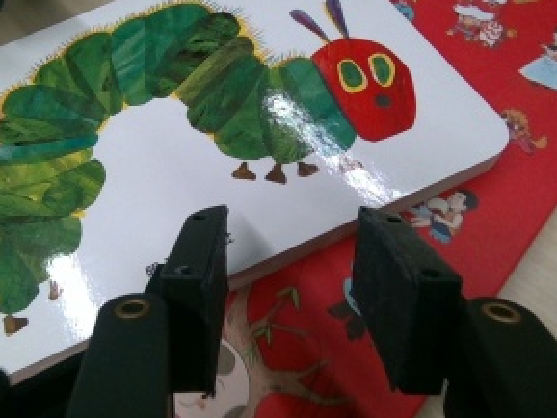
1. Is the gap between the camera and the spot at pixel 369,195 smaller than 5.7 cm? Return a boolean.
False
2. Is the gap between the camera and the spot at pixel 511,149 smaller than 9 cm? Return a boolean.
False
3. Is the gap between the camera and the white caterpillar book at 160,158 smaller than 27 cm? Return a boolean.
True
